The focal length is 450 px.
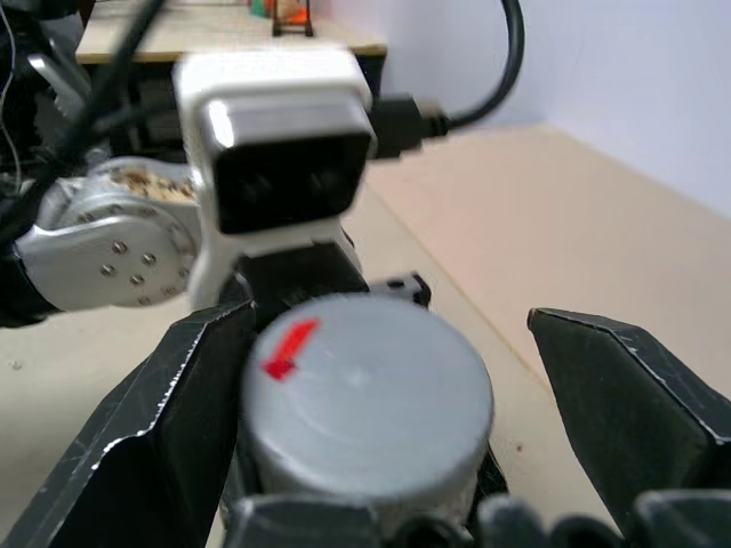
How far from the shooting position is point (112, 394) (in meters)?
0.064

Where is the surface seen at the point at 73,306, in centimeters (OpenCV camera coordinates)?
(-11.8, 1.3, 18.5)

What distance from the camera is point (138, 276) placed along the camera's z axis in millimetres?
183

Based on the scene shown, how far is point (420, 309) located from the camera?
0.319 feet

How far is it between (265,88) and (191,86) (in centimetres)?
1.6

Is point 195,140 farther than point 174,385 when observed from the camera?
Yes

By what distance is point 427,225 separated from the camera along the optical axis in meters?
0.496

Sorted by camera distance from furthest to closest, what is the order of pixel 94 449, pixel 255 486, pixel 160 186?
pixel 160 186, pixel 255 486, pixel 94 449

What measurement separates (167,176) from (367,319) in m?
0.129

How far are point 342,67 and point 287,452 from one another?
88mm

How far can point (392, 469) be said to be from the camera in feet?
0.232

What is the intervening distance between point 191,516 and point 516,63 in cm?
14.2

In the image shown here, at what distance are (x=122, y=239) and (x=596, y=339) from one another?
16.3 centimetres

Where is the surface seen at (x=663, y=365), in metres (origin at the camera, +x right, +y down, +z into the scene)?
(0.046, 0.014, 0.067)

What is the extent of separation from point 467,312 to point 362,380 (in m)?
0.321

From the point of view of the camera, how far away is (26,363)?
0.311 metres

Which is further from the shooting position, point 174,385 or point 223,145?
point 223,145

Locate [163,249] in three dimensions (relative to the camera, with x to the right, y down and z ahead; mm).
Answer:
(-77, -10, 177)

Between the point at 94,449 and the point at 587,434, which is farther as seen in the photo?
the point at 587,434

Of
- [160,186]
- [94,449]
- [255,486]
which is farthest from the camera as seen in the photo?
[160,186]

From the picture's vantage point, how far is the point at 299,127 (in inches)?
3.99

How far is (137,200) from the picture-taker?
16.9 centimetres

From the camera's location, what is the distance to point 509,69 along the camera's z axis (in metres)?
0.137
